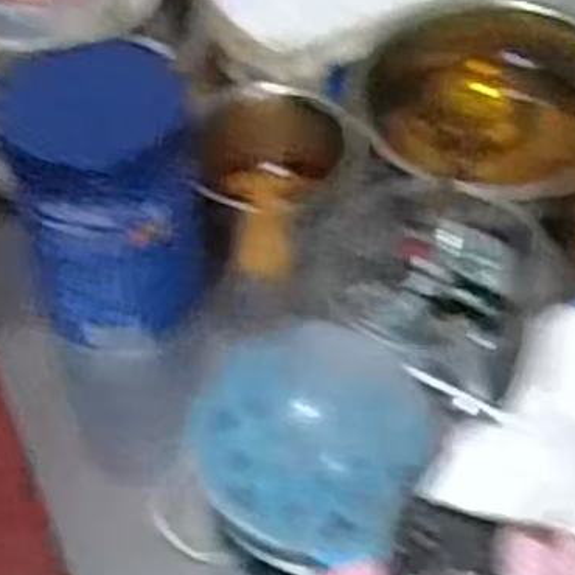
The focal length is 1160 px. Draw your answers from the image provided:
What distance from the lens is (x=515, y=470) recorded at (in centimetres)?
61.0

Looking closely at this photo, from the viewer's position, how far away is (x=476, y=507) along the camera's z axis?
1.980 ft

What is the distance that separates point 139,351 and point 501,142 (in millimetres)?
339

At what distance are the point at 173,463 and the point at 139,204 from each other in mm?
173

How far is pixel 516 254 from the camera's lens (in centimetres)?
80.4

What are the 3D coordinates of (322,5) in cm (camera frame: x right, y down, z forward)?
(2.9, -23.6, 97.1)

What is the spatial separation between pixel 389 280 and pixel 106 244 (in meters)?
0.20

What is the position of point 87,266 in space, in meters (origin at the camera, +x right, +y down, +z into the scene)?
(-0.140, -0.015, 0.808)

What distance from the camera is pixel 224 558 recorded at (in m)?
0.73

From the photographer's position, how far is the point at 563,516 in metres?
0.59

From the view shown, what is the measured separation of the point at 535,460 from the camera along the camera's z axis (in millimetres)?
610

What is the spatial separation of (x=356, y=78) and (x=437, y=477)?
0.40 metres

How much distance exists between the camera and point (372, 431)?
2.364 ft

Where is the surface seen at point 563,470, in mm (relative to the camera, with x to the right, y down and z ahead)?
(141, 94, 604)

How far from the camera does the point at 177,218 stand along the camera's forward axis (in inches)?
31.15

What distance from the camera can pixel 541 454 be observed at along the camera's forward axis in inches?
24.05

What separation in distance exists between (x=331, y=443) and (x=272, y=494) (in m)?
0.05
